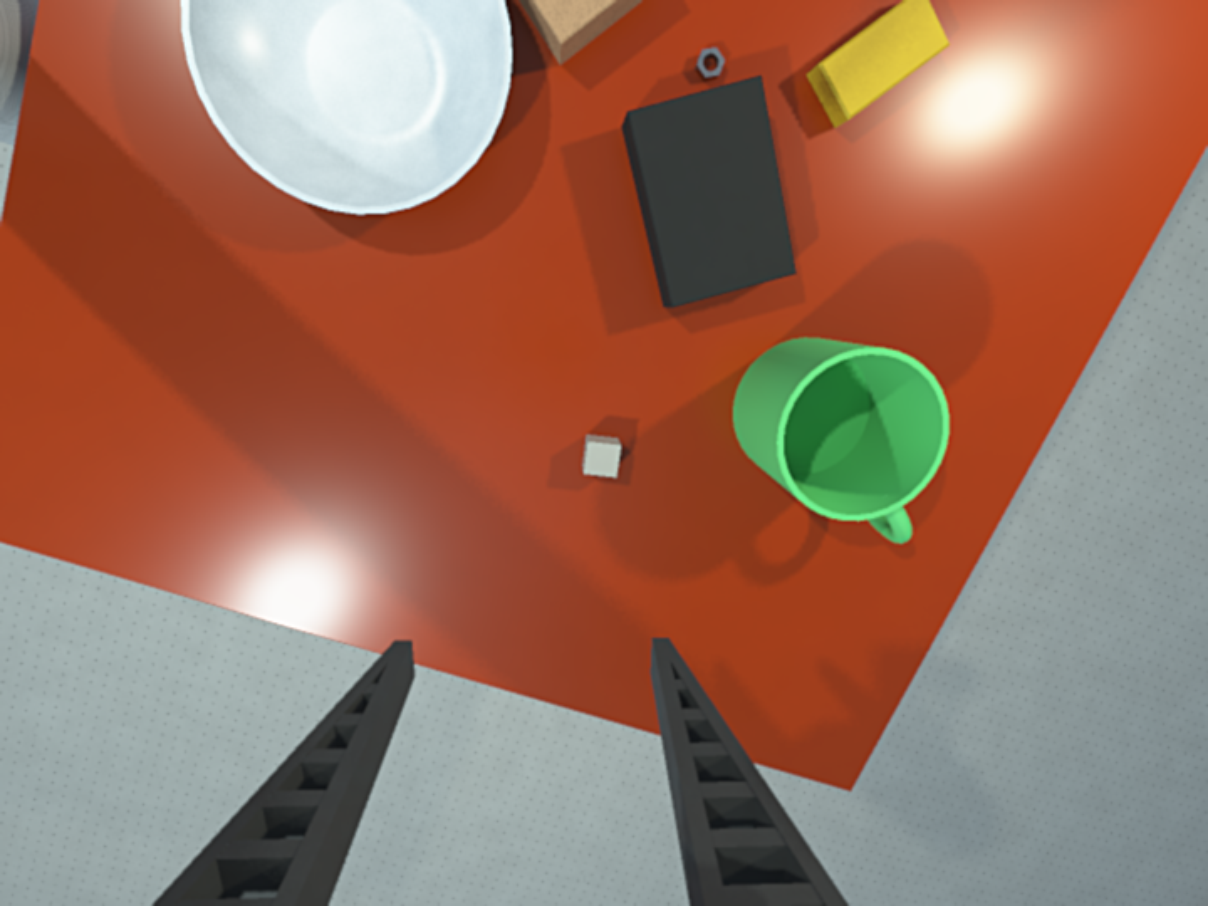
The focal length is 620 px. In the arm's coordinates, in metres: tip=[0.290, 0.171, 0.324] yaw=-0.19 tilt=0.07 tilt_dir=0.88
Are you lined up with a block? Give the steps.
Block: pixel (601, 455)
Going straight down, the gripper lands at: (547, 434)
Offset right in the image ≈ 0.031 m
Offset up in the image ≈ -0.008 m
Image right, in the arm's axes = (cos(yaw), sin(yaw)) = (cos(-0.19), sin(-0.19)) = (0.982, -0.189)
Image up, in the arm's axes = (-sin(yaw), cos(yaw)) = (0.189, 0.982)
Move = offset right * image right + offset up * image up = 0.031 * (0.982, -0.189) + (-0.008) * (0.189, 0.982) = (0.029, -0.014) m
Goal = tip + move = (0.290, 0.171) + (0.029, -0.014) = (0.319, 0.157) m
Length of the move = sqrt(0.029^2 + (-0.014)^2) = 0.032 m
Lined up (within 0.02 m)? 0.032 >= 0.02, so no
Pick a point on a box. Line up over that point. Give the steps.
Box: pixel (710, 192)
Going straight down, the gripper lands at: (547, 434)
Offset right in the image ≈ 0.085 m
Offset up in the image ≈ 0.134 m
Image right, in the arm's axes = (cos(yaw), sin(yaw)) = (cos(-0.19), sin(-0.19)) = (0.982, -0.189)
Image up, in the arm's axes = (-sin(yaw), cos(yaw)) = (0.189, 0.982)
Move = offset right * image right + offset up * image up = 0.085 * (0.982, -0.189) + 0.134 * (0.189, 0.982) = (0.109, 0.116) m
Goal = tip + move = (0.290, 0.171) + (0.109, 0.116) = (0.399, 0.287) m
Length of the move = sqrt(0.109^2 + 0.116^2) = 0.159 m
Lined up to begin with (within 0.02 m)? 0.159 >= 0.02, so no
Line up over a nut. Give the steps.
Nut: pixel (715, 57)
Going straight down, the gripper lands at: (547, 434)
Offset right in the image ≈ 0.090 m
Offset up in the image ≈ 0.203 m
Image right, in the arm's axes = (cos(yaw), sin(yaw)) = (cos(-0.19), sin(-0.19)) = (0.982, -0.189)
Image up, in the arm's axes = (-sin(yaw), cos(yaw)) = (0.189, 0.982)
Move = offset right * image right + offset up * image up = 0.090 * (0.982, -0.189) + 0.203 * (0.189, 0.982) = (0.127, 0.182) m
Goal = tip + move = (0.290, 0.171) + (0.127, 0.182) = (0.417, 0.353) m
Length of the move = sqrt(0.127^2 + 0.182^2) = 0.222 m
Lined up to begin with (within 0.02 m)? 0.222 >= 0.02, so no
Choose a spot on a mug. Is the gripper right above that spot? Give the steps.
Mug: pixel (844, 428)
Going straight down, the gripper lands at: (547, 434)
Offset right in the image ≈ 0.182 m
Offset up in the image ≈ 0.005 m
Image right, in the arm's axes = (cos(yaw), sin(yaw)) = (cos(-0.19), sin(-0.19)) = (0.982, -0.189)
Image up, in the arm's axes = (-sin(yaw), cos(yaw)) = (0.189, 0.982)
Move = offset right * image right + offset up * image up = 0.182 * (0.982, -0.189) + 0.005 * (0.189, 0.982) = (0.180, -0.029) m
Goal = tip + move = (0.290, 0.171) + (0.180, -0.029) = (0.470, 0.142) m
Length of the move = sqrt(0.180^2 + (-0.029)^2) = 0.182 m
Lined up (within 0.02 m)? 0.182 >= 0.02, so no
